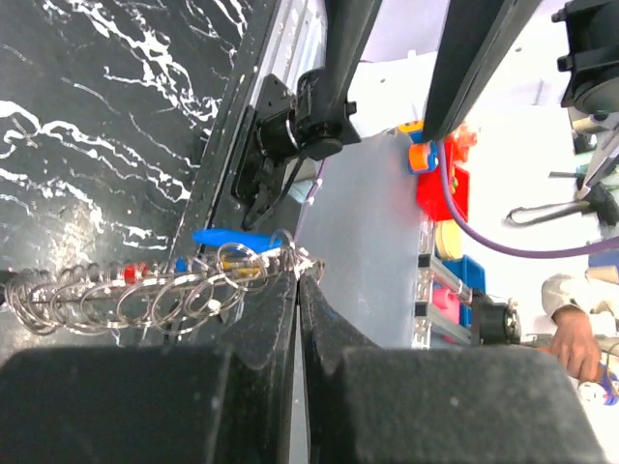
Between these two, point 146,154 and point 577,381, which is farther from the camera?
point 146,154

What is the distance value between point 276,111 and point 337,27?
0.424 m

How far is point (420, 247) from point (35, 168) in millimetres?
723

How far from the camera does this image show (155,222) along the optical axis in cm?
37.4

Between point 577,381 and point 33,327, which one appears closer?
point 577,381

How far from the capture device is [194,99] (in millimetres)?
430

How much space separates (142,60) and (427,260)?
661 millimetres

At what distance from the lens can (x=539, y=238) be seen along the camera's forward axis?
7.168 feet

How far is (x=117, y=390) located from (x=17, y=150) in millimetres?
345

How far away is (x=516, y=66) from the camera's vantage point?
33.2 centimetres

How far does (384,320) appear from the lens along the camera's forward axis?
683 millimetres

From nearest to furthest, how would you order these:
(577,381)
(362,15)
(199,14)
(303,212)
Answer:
1. (577,381)
2. (362,15)
3. (199,14)
4. (303,212)

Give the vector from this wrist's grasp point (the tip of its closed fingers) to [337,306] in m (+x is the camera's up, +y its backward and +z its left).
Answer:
(-0.002, 0.045, -0.011)

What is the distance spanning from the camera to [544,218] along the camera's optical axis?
7.209ft

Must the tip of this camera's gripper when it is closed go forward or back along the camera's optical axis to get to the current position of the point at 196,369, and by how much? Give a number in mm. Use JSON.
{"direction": "back", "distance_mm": 113}

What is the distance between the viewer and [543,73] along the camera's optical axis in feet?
1.066

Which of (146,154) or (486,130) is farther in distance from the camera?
(486,130)

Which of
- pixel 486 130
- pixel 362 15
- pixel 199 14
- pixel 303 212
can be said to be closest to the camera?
pixel 362 15

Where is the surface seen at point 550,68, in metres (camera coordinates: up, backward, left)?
(0.144, -0.322, -0.214)

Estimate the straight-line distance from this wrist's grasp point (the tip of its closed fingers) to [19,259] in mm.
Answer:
253

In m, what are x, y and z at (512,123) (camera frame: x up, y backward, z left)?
(0.762, -2.553, -1.427)

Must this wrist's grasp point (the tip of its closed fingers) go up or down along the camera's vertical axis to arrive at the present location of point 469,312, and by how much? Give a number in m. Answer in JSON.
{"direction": "down", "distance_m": 0.184}

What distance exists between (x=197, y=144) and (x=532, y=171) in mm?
2500

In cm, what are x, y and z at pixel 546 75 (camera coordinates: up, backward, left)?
(13.8, -32.4, -21.2)

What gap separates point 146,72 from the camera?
15.28 inches

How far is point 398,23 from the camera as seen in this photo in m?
0.630

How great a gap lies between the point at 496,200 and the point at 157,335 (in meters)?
2.474
